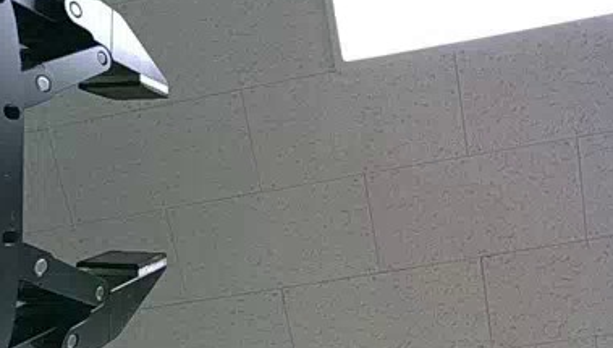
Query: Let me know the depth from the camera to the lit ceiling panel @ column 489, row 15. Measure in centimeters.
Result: about 91.3 centimeters
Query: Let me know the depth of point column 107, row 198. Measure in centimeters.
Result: about 104.2 centimeters
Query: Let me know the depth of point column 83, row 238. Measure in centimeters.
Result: about 106.3 centimeters
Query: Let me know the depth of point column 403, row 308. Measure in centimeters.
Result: about 102.7 centimeters
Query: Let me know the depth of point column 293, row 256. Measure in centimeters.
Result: about 102.8 centimeters
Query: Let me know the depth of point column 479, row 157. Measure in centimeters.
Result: about 95.9 centimeters
